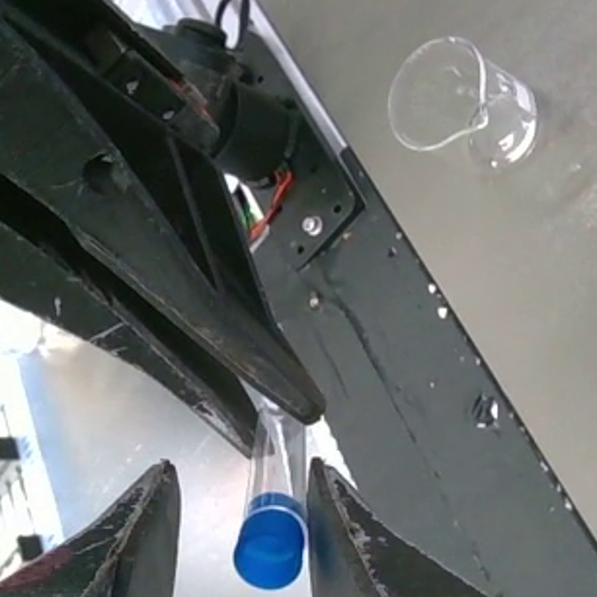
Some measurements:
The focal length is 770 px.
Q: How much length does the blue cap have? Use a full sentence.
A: Along its longest axis, the blue cap measures 0.018 m.
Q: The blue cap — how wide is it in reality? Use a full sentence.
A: The width across the blue cap works out to 0.012 m.
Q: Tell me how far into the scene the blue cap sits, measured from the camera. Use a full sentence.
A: From the lens, the blue cap is about 0.139 m away.
